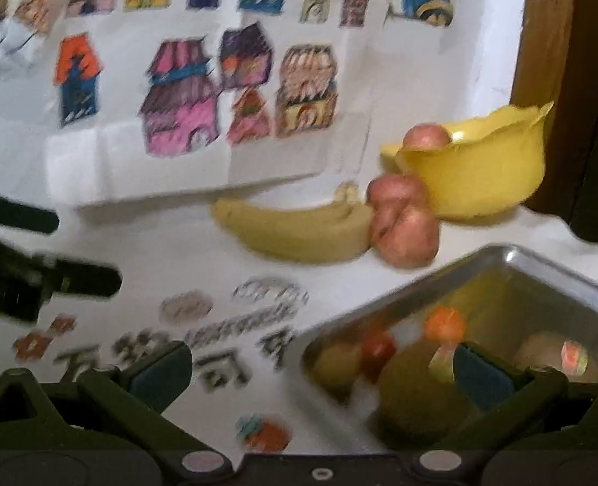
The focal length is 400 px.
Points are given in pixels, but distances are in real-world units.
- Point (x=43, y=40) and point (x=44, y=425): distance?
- Measured point to point, point (x=43, y=40) and point (x=44, y=425) are 0.330 m apart.
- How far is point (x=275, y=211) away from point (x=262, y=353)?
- A straight line from point (x=275, y=211) to point (x=262, y=353) would be 0.155 m long.
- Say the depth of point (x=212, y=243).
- The camera sees point (x=212, y=243) at a depth of 0.375 m.
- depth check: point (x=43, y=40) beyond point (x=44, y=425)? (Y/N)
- Y.
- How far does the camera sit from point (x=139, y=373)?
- Looking through the camera, point (x=139, y=373) is about 0.095 m away.
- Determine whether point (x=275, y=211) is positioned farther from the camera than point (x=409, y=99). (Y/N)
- N.
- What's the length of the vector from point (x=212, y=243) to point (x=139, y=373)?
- Point (x=139, y=373) lies at a distance from point (x=212, y=243) of about 0.285 m.
